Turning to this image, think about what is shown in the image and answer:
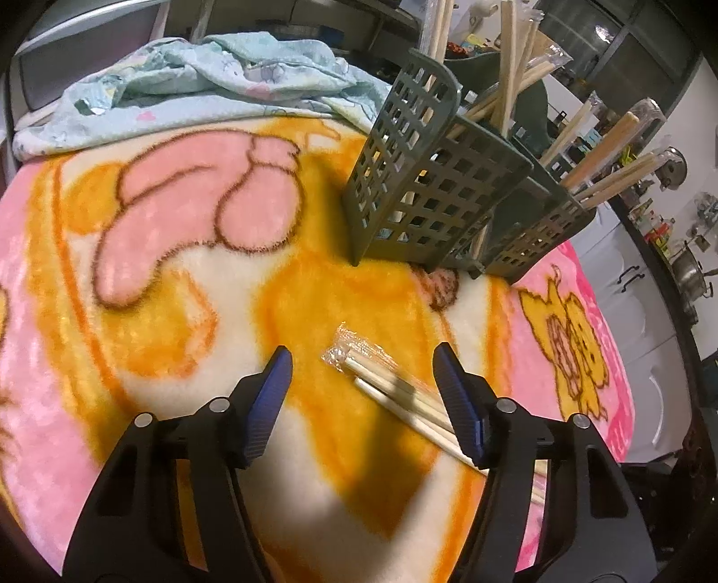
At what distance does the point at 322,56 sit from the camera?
25.7cm

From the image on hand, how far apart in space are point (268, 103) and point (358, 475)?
31.3 centimetres

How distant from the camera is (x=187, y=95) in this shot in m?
0.20

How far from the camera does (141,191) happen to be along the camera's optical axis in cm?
13.1

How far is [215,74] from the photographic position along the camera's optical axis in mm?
192

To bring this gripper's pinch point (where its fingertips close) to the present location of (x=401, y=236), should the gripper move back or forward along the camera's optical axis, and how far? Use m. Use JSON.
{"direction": "forward", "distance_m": 0.036}

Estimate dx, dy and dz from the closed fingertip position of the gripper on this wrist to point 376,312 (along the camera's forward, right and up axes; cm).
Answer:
(2.7, 1.0, 2.0)

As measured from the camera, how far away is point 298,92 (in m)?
0.23

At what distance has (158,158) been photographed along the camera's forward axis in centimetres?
14.9

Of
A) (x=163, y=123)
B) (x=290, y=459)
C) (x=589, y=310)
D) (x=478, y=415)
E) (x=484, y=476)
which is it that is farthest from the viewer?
(x=589, y=310)

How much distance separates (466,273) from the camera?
0.705ft

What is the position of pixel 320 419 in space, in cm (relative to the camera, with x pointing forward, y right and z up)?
(11.3, -1.7, -6.0)

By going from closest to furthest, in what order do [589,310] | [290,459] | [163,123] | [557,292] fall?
[290,459] → [163,123] → [557,292] → [589,310]

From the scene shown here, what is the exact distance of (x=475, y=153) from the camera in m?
0.11

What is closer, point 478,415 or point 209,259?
point 478,415

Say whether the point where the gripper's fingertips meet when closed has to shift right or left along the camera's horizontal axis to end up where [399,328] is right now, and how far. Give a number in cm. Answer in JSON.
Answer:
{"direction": "right", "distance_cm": 2.4}

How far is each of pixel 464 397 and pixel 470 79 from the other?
18.6 cm

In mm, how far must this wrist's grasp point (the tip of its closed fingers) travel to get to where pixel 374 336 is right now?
21

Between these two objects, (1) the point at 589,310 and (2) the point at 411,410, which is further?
(1) the point at 589,310

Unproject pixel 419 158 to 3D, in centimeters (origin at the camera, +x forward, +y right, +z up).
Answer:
(11.4, 2.8, 5.8)

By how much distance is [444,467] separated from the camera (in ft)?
0.40

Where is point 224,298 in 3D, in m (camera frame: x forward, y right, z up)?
(0.125, -0.066, -0.006)

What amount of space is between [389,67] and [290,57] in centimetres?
110.1

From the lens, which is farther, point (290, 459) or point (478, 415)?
point (290, 459)

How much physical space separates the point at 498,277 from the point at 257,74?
1.110ft

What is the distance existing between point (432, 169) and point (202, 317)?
12.9 cm

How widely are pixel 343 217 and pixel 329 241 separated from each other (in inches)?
1.10
